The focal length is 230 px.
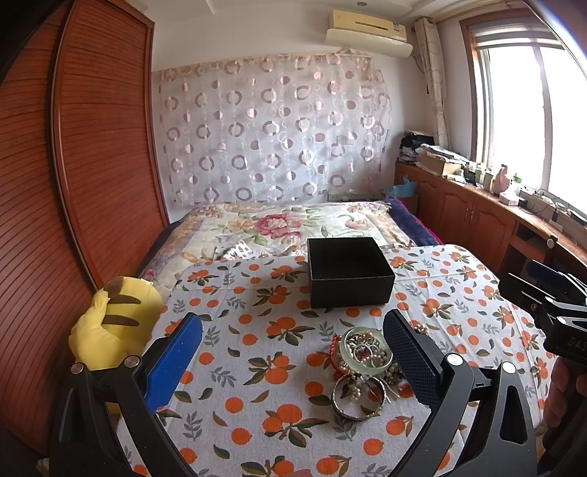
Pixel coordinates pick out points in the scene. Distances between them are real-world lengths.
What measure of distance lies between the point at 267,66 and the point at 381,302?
7.182ft

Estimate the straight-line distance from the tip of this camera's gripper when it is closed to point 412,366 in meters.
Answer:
0.08

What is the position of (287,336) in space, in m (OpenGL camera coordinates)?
(-0.007, -0.120, -0.297)

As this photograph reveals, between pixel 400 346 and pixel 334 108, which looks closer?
pixel 400 346

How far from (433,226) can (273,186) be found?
1.54 m

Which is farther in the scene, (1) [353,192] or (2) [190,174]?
(1) [353,192]

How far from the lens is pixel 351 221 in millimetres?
1285

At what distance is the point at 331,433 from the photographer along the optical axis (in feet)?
0.57

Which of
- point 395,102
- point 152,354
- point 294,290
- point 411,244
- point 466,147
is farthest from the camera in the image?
point 395,102

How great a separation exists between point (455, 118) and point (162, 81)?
112.45 inches

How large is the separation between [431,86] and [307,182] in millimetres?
1685

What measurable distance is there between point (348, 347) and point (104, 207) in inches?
38.19

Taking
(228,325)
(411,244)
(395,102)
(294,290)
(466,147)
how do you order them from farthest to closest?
(395,102), (466,147), (411,244), (294,290), (228,325)

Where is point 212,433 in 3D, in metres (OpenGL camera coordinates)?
(-0.087, -0.197, -0.171)

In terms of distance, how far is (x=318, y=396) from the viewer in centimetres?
21.5

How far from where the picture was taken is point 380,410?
18.9cm

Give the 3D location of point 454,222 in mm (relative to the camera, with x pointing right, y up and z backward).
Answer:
(1233, 206, -1401)

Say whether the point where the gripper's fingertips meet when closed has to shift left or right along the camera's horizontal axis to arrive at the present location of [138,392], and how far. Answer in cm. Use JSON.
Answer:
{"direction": "left", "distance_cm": 4.8}

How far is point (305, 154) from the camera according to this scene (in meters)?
2.04

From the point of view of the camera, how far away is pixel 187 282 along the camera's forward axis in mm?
406

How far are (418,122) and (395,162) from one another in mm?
572

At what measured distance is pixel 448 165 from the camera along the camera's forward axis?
141.9cm

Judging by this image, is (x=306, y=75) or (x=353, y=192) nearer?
(x=306, y=75)

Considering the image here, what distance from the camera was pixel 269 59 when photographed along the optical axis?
1.53 metres

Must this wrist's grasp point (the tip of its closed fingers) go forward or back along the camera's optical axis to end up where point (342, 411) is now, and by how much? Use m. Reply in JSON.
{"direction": "forward", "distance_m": 0.061}

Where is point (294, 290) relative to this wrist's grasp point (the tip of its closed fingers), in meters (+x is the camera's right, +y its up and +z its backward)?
(0.002, -0.034, -0.252)

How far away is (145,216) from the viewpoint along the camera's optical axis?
3.308 feet
